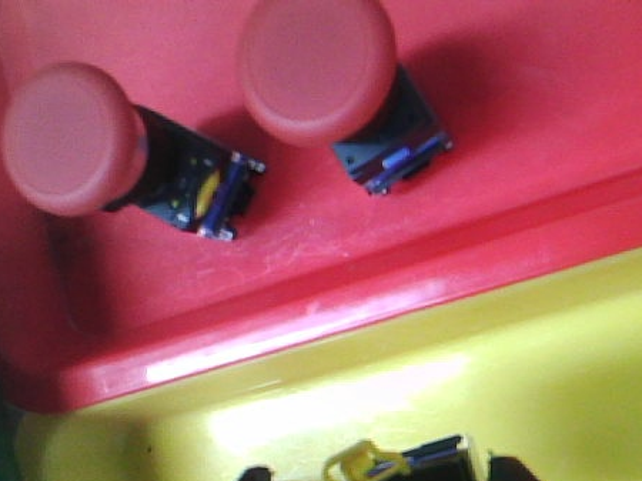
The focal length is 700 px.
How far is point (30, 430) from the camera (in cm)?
23.4
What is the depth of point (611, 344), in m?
0.215
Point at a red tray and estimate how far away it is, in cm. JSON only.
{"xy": [615, 127], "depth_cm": 21.2}
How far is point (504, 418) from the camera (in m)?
0.225
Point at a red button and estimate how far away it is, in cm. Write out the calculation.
Position in the image: (317, 57)
Edges: (240, 72), (394, 72)
Size in the image = 394 - 240 = 154 px
Real size ≈ 3.6 cm
Distance from the camera = focal length × real size / size in the image = 700 × 3.6 / 154 = 16.4 cm
